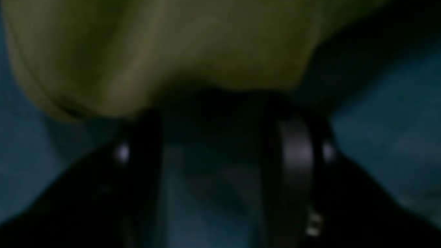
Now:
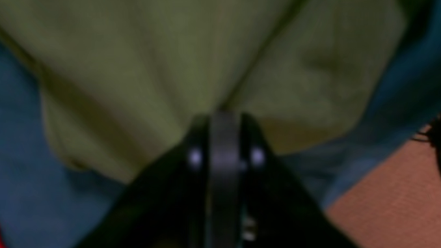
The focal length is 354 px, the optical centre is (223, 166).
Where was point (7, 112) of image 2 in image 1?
out of view
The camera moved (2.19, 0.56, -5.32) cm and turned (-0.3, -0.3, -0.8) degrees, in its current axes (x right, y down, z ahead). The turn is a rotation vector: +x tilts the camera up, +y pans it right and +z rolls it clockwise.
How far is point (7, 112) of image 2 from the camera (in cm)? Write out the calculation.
Match in image 1: out of view, so can't triangulate
Depth by eye: about 24.0 cm
